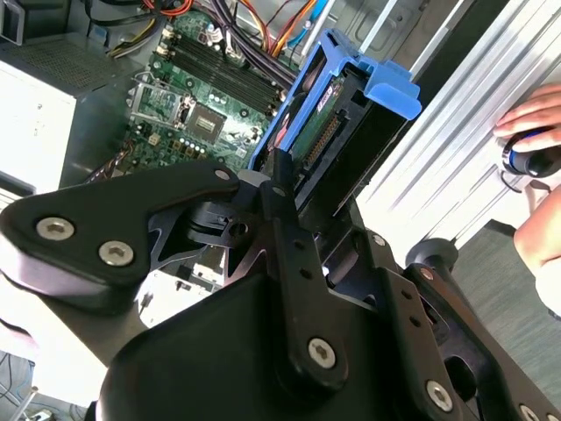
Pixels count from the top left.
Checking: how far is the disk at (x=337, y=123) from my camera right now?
Approx. 12.8 centimetres
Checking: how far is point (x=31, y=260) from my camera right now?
Approx. 6.1 centimetres
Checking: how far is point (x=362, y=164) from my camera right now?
Approx. 13.0 centimetres
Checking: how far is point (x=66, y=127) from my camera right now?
Approx. 31.6 centimetres
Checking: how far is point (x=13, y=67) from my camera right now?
Approx. 29.0 centimetres
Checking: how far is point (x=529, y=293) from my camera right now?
Approx. 170.3 centimetres
